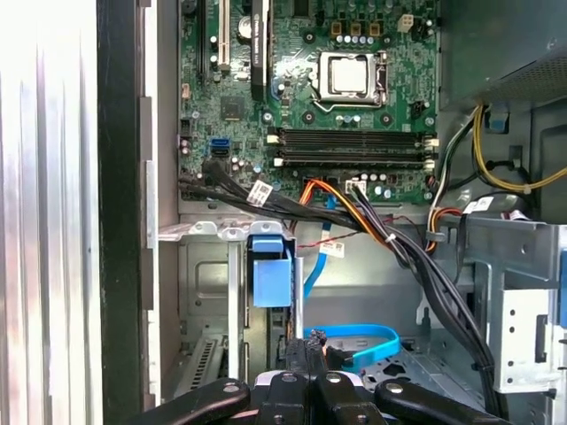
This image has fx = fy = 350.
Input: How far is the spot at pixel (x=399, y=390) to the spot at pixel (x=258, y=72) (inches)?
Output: 9.0 inches
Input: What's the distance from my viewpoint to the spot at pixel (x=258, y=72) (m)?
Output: 0.258 metres
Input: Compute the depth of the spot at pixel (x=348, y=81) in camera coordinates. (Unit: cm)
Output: 32.7 centimetres
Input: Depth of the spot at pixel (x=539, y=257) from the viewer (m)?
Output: 0.215 metres
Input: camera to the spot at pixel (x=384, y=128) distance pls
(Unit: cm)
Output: 33.5 centimetres
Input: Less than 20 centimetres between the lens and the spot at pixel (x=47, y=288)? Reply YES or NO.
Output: NO
